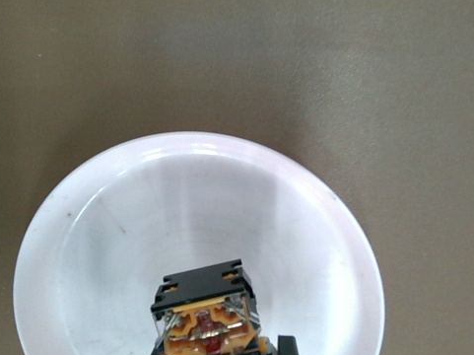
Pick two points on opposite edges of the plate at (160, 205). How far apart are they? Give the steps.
True size ~ 17.6 cm
Edge pixels: (16, 265), (376, 266)
Size in pixels = sqrt((376 - 16)**2 + (266 - 265)**2) = 360 px
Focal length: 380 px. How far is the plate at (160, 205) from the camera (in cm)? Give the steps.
Distance = focal length * true size / size in pixels = 380 * 17.6 / 360 = 18.6 cm
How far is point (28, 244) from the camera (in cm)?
18.5
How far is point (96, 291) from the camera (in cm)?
20.3
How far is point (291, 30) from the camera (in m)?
0.173
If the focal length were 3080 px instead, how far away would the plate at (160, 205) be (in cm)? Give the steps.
Distance = focal length * true size / size in pixels = 3080 * 17.6 / 360 = 150.6 cm
